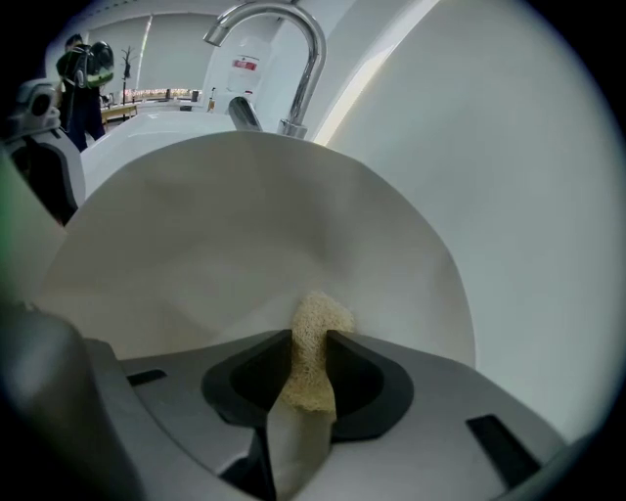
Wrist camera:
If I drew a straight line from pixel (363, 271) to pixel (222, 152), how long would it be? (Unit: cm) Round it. 18 cm
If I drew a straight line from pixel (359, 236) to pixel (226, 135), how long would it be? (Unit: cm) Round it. 17 cm
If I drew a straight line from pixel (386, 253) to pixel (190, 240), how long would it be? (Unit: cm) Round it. 19 cm
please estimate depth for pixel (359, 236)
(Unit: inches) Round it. 6 in
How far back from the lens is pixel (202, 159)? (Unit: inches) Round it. 4 in
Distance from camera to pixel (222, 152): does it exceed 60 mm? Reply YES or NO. YES
